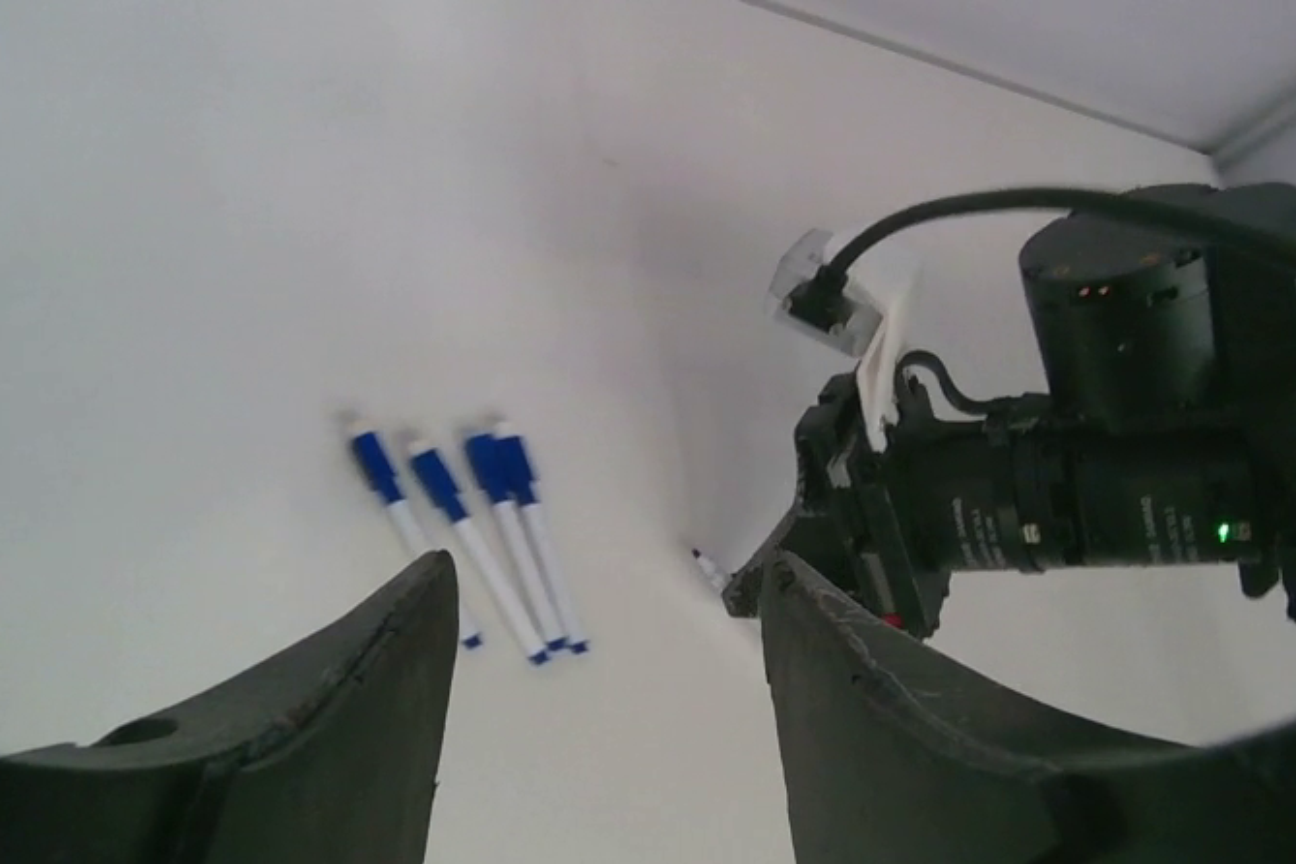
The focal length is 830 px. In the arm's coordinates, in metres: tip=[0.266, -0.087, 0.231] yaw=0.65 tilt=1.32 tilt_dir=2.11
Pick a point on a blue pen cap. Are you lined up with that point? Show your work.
Blue pen cap: pixel (429, 465)
Going straight down, the gripper lands at: (400, 719)
Gap right in the image ≈ 0.000 m
Gap up in the image ≈ 0.107 m
Image right, in the arm's axes = (cos(yaw), sin(yaw)) = (cos(0.65), sin(0.65)) = (0.796, 0.605)
Image up, in the arm's axes = (-sin(yaw), cos(yaw)) = (-0.605, 0.796)
Move = gap right × image right + gap up × image up = 0.000 × (0.796, 0.605) + 0.107 × (-0.605, 0.796) = (-0.065, 0.085) m
New position = tip + move = (0.266, -0.087) + (-0.065, 0.085) = (0.201, -0.002) m
Distance to move = √((-0.065)² + 0.085²) = 0.107 m
Lined up (within 0.02 m)? 0.107 ≥ 0.02, so no
